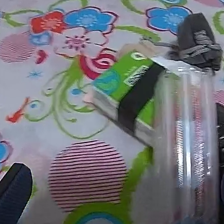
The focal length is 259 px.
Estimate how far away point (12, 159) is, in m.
0.187
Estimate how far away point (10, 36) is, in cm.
30.8
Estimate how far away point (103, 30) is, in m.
0.309
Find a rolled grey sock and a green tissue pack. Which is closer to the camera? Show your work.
Rolled grey sock: at (198, 41), depth ≈ 22.0 cm
Green tissue pack: at (129, 87), depth ≈ 19.2 cm
Depths: 19.2 < 22.0
Closer to the camera: green tissue pack
